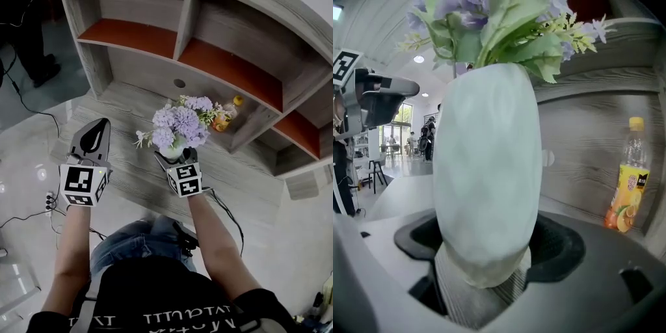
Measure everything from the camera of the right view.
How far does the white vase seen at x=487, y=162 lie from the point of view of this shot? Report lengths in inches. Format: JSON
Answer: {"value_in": 2.3}
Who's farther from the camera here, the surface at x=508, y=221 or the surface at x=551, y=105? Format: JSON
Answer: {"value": "surface at x=551, y=105"}
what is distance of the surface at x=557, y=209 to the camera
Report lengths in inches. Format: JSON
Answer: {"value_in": 9.0}
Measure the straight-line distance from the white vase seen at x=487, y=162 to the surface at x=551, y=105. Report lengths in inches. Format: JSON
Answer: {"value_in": 11.6}
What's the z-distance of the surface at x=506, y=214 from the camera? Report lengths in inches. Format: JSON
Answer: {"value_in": 2.4}
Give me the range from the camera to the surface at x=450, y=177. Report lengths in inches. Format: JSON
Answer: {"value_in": 2.3}
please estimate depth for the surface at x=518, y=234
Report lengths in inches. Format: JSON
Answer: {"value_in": 2.6}
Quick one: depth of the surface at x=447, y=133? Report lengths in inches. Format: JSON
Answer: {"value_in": 2.3}
